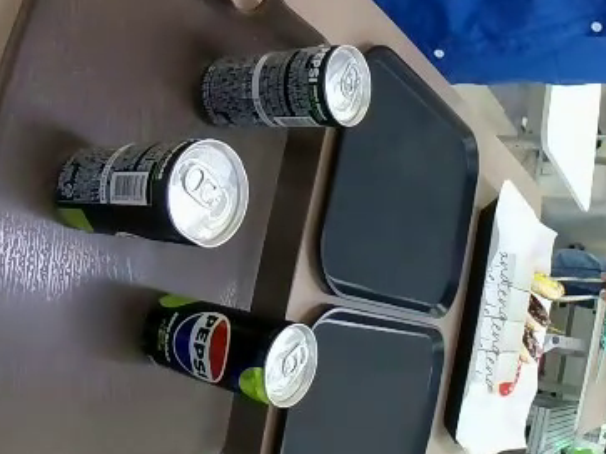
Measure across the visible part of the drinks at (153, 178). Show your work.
Actual span ≈ 4.7 cm
Edge pixels: (145, 238), (159, 143)
Span in pixels = √((159 - 145)² + (238 - 143)²) = 96 px
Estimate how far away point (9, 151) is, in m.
0.292
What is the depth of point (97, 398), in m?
0.367
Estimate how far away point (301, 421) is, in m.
0.570
